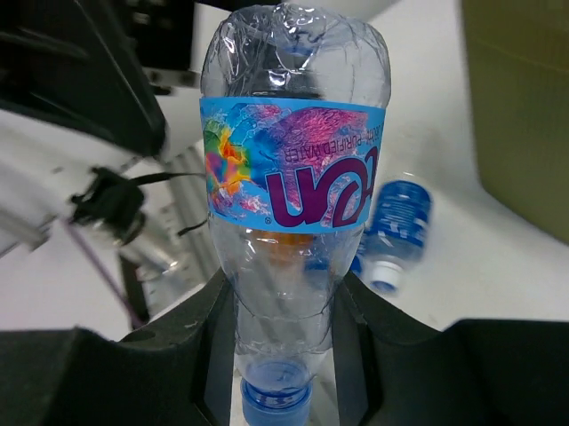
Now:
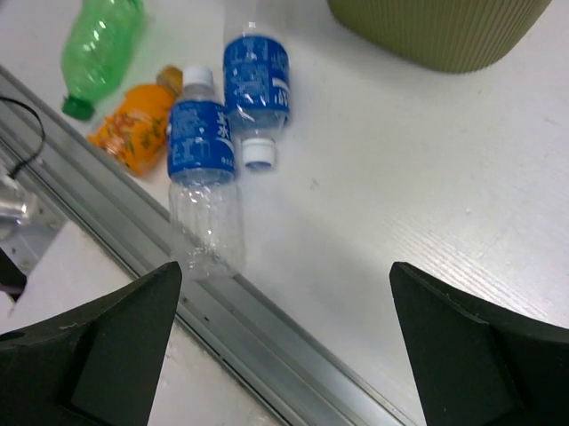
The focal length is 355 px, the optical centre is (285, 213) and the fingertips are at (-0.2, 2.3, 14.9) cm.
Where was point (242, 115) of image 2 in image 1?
[381, 240]
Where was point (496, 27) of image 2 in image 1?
out of view
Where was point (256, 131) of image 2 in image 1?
[389, 257]
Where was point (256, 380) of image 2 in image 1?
out of view
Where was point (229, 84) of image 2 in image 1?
[378, 213]
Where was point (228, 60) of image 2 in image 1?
[383, 195]
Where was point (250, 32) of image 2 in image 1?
[406, 179]
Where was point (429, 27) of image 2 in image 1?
out of view
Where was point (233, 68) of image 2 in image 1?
[385, 202]
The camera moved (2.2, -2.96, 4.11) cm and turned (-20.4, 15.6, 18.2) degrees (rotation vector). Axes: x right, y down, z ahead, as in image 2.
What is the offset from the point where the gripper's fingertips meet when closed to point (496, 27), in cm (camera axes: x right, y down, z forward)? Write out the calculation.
Same point in image 1: out of view, so can't triangulate
Depth: about 24.6 cm
Right of the camera: about 14.9 cm
Down from the camera: about -13.1 cm
From the fingertips = (right, down, depth) - fingertips = (14.9, -13.1, 24.6) - (-0.2, 2.3, 14.9) = (15.1, -15.4, 9.7) cm
Would the fingertips close on that exact spot? no
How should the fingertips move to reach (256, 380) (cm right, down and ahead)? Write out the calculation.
Same point in image 1: out of view, so can't triangulate
Depth: about 32.2 cm
Right of the camera: about -2.6 cm
Down from the camera: about 15.3 cm
From the fingertips = (right, down, depth) - fingertips = (-2.6, 15.3, 32.2) - (-0.2, 2.3, 14.9) = (-2.4, 13.0, 17.3) cm
Would the fingertips close on that exact spot? no
